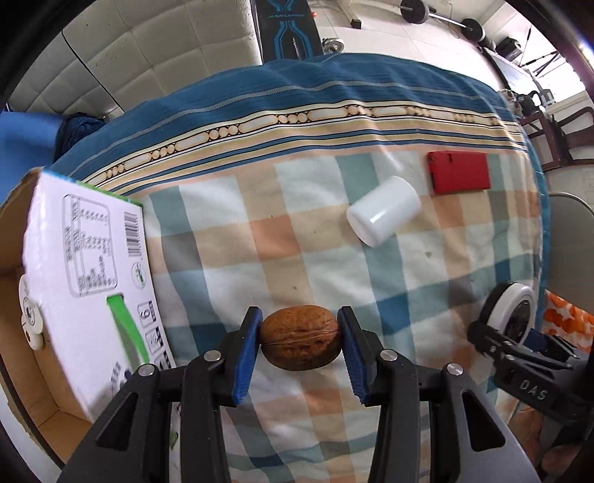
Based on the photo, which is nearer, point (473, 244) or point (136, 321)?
point (136, 321)

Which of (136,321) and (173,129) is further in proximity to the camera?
(173,129)

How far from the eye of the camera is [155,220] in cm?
15.2

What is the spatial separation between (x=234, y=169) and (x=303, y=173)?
1.96 inches

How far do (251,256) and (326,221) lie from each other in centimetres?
5.7

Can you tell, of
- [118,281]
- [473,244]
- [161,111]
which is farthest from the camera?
[473,244]

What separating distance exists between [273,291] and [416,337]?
0.125m

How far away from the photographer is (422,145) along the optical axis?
147 millimetres

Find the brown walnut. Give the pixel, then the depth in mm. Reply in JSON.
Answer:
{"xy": [300, 337], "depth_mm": 91}

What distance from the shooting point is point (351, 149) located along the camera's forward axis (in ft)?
0.493

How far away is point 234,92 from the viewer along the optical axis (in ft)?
0.468

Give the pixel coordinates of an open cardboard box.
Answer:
(85, 260)

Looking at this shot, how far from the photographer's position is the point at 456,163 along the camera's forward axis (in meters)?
0.144

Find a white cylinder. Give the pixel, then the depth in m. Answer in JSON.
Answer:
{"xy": [384, 210], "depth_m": 0.133}

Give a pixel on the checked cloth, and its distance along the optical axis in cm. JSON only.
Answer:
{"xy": [282, 238], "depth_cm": 15.6}

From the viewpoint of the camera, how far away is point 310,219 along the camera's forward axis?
0.511 feet

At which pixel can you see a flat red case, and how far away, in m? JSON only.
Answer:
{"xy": [459, 172], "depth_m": 0.145}

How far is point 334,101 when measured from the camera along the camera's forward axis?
0.466ft

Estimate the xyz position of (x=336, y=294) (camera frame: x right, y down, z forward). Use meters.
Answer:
(0.028, 0.030, 0.159)

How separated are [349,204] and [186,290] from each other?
135 millimetres

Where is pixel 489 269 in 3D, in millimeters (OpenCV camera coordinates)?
(186, 16, 163)

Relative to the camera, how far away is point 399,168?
0.499 ft
